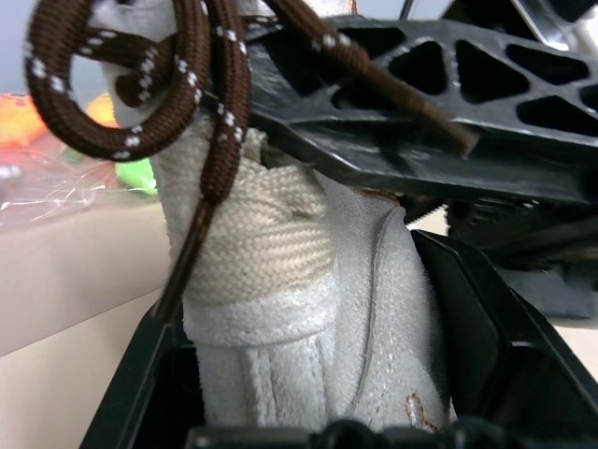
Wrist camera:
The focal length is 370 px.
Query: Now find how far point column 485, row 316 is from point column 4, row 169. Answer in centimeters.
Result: 41.2
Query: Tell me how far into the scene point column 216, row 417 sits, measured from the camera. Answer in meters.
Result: 0.058
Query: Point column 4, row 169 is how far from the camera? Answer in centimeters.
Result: 33.4
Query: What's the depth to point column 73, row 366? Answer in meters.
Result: 0.225
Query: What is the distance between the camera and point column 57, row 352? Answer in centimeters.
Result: 23.0
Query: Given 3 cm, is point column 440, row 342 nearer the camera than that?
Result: Nope
